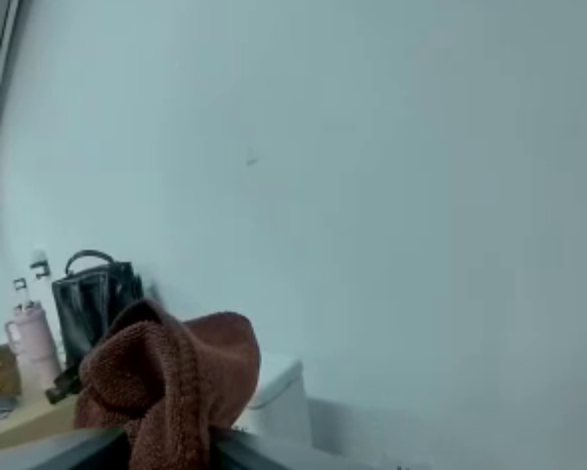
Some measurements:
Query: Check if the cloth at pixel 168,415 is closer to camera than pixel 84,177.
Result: yes
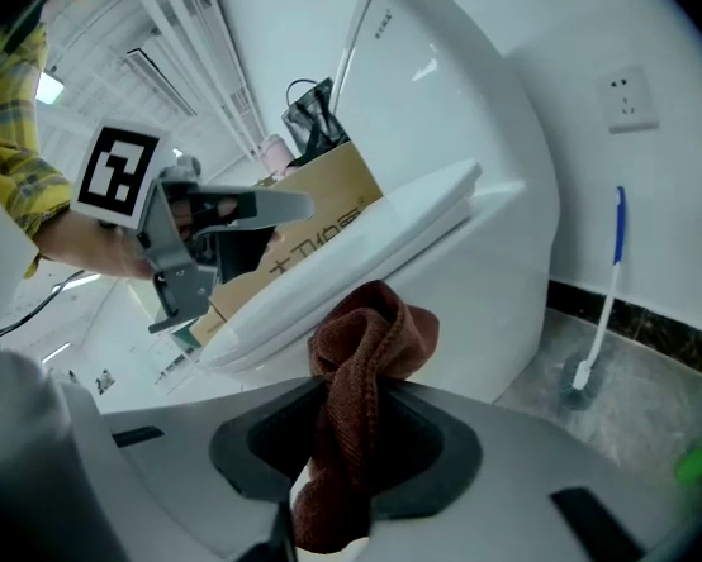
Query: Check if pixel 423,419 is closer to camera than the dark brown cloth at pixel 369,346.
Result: yes
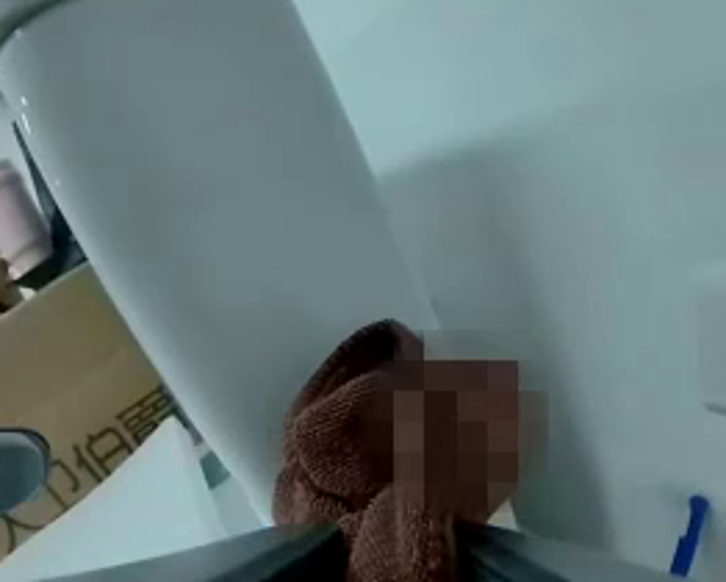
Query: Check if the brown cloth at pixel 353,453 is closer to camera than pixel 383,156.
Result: yes
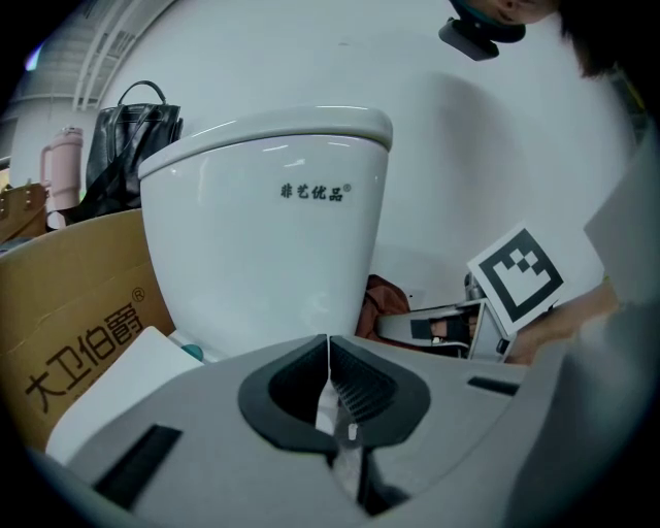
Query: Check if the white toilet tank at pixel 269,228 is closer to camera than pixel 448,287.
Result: yes
